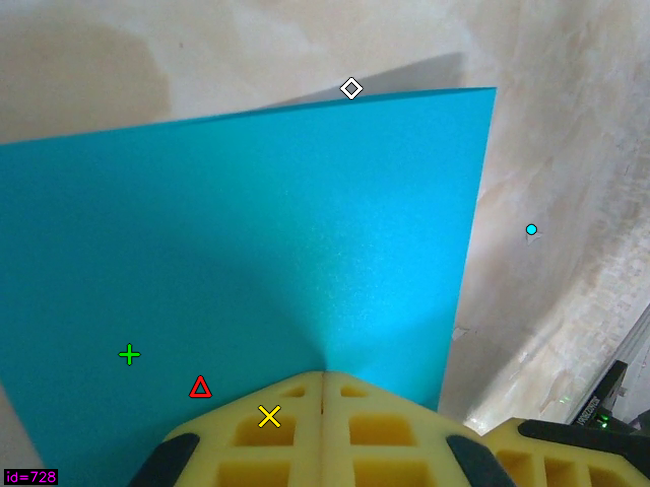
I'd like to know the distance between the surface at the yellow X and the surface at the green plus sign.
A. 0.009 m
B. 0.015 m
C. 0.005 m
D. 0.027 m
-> D.
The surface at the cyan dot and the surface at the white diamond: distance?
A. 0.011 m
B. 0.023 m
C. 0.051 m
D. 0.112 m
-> D.
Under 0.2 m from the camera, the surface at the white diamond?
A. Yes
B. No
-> A.
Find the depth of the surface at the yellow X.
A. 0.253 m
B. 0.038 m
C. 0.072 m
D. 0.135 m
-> C.
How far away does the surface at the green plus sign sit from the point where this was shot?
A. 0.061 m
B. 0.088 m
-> A.
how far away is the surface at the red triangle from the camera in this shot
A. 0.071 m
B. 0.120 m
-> A.
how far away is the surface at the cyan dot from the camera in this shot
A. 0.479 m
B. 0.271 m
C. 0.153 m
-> C.
